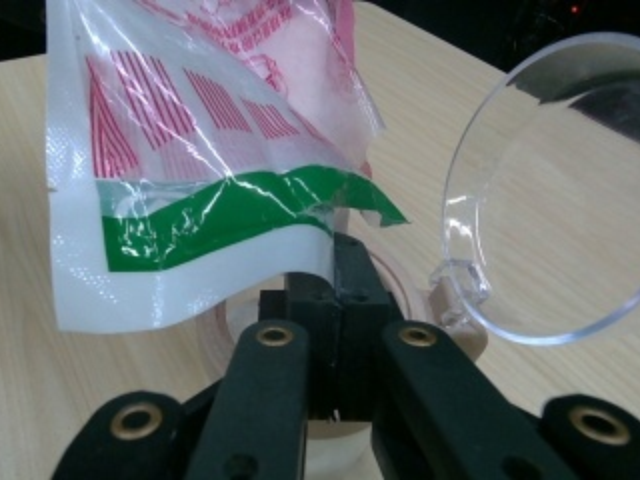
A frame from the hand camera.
Give me the depth of the lid seen at (581, 189).
=> roughly 5.5 inches
Of the two, the point at (619, 179) and the point at (633, 23), which is closest to the camera?
=> the point at (619, 179)
Estimate the camera's range to the point at (113, 355).
=> roughly 8.7 inches
